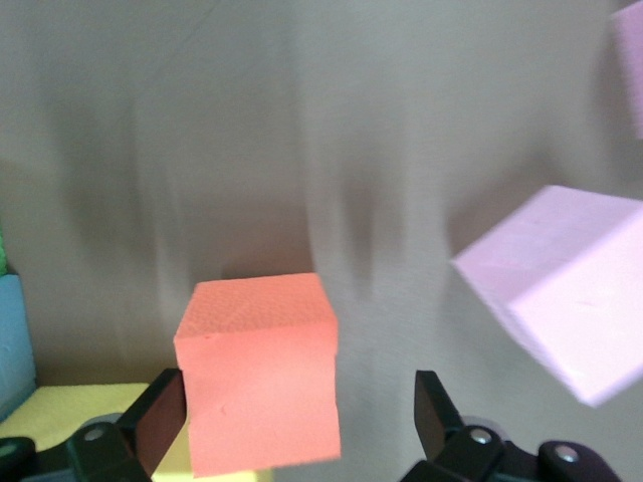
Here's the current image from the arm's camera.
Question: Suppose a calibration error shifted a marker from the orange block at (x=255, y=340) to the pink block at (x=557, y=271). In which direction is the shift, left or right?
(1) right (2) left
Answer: 1

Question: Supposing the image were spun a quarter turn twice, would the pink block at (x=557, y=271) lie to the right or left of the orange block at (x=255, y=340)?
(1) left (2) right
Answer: 1

